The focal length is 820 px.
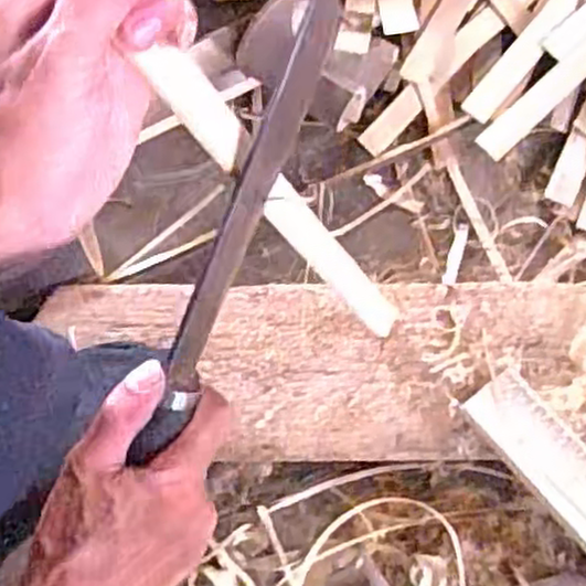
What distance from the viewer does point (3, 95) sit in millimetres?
263

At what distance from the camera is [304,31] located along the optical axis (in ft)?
1.192

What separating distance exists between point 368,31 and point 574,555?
410 millimetres

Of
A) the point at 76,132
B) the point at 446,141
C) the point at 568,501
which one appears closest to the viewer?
the point at 76,132

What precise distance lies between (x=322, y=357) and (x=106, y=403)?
19.8 centimetres

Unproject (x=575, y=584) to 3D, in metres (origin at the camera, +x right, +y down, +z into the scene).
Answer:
(0.177, 0.181, 0.520)

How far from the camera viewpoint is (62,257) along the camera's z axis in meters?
0.576

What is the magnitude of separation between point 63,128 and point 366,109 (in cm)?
40.1

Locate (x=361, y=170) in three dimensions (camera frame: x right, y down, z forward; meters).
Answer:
(0.053, -0.096, 0.629)

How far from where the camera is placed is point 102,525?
38.5 centimetres

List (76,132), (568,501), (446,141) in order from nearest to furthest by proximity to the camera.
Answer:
(76,132), (568,501), (446,141)

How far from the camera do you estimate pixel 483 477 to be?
0.570 meters

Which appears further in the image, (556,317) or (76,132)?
(556,317)

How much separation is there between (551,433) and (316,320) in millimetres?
170

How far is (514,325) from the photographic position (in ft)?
1.829

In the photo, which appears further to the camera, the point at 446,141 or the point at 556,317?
the point at 446,141

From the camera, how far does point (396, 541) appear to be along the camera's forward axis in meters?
0.563

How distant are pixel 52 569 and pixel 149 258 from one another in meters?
0.288

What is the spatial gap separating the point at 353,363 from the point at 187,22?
296 mm

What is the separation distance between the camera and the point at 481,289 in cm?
56.4

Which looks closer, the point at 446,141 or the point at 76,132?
the point at 76,132

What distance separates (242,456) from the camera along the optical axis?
0.549m

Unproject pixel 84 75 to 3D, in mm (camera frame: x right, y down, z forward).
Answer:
(-70, -74, 273)
